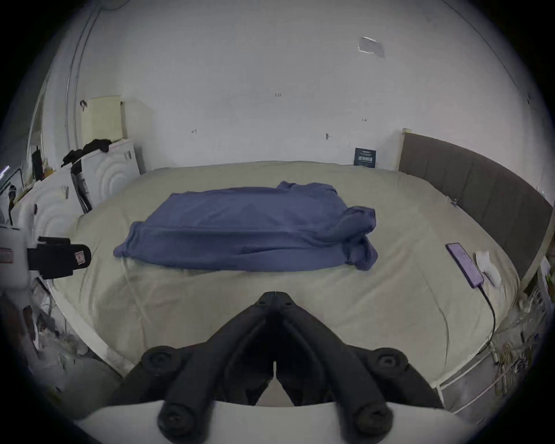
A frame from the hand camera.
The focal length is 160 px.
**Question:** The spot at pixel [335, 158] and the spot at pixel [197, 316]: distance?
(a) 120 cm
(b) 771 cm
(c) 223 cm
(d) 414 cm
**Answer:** a

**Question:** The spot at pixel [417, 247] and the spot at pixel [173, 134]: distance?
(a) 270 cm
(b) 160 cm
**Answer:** b

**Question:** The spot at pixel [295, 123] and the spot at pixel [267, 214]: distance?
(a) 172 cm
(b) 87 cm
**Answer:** b

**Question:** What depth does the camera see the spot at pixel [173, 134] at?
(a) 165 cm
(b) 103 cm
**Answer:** b

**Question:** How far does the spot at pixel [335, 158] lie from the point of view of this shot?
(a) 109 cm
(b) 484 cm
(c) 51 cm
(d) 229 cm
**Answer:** a

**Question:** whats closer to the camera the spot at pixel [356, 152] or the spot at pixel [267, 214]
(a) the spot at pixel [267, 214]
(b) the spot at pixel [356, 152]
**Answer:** a

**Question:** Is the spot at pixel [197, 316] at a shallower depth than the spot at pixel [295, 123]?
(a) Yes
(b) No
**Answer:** a

